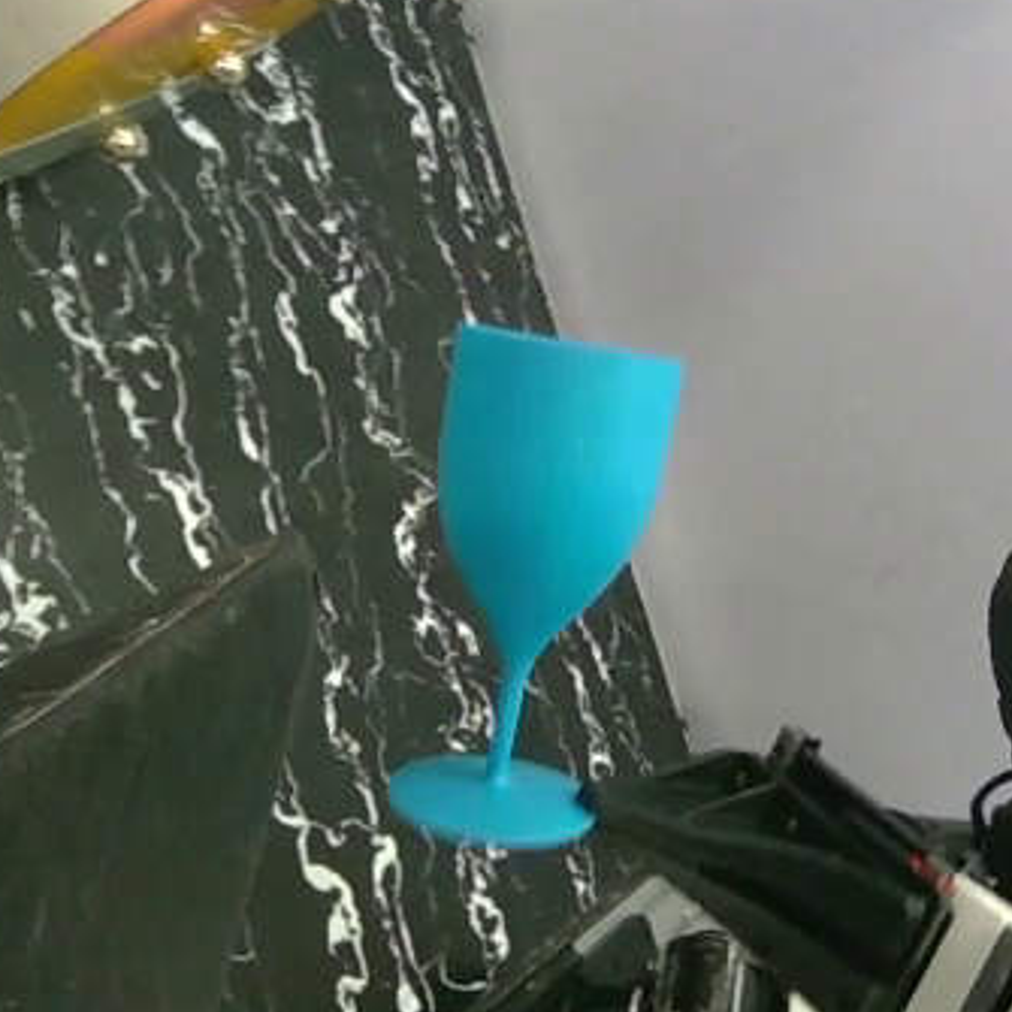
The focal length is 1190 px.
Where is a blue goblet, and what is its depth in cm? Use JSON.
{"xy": [554, 436], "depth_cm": 38.2}
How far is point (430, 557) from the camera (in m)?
0.750
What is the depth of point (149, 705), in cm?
10.2
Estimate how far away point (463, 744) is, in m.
0.722
